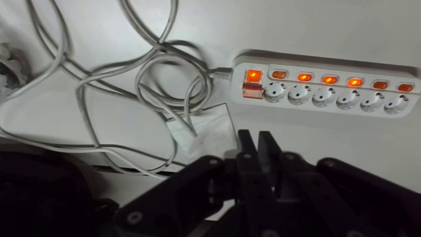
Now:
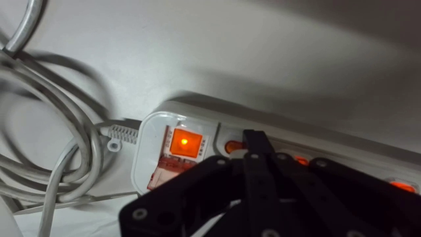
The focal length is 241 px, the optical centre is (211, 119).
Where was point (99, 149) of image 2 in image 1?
[210, 84]
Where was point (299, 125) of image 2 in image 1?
[307, 58]
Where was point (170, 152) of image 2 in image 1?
[247, 81]
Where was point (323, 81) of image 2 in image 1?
[318, 33]
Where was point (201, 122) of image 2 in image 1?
[261, 65]
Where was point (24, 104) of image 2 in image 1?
[166, 67]
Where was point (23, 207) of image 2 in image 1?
[167, 119]
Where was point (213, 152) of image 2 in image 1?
[267, 78]
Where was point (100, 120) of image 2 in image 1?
[204, 70]
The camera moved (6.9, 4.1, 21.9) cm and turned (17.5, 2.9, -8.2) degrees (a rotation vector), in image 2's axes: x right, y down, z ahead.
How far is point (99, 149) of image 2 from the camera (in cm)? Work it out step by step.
Same point in image 1: (210, 84)
Lens distortion: small
With the camera's turn undone = (210, 84) rotated by (-17.5, -2.9, 8.2) degrees = (197, 157)
Shift in x = 197 - 99 = 98 px
Pixels from centre = 197 - 211 = -14 px
Depth = (focal length * move right - pixels from centre * move ahead) / shift = (241 * 6.9 - (-14) * 21.9) / 98 = (1662.9 - (-306.6)) / 98 = 1969.5 / 98 = 20.1 cm
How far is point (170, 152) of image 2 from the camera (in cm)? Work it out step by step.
Same point in image 1: (247, 81)
Lens distortion: small
With the camera's turn undone = (247, 81) rotated by (-17.5, -2.9, 8.2) degrees = (234, 160)
Shift in x = 234 - 170 = 64 px
Pixels from centre = 234 - 211 = 23 px
Depth = (focal length * move right - pixels from centre * move ahead) / shift = (241 * 6.9 - 23 * 21.9) / 64 = (1662.9 - 503.7) / 64 = 1159.2 / 64 = 18.1 cm
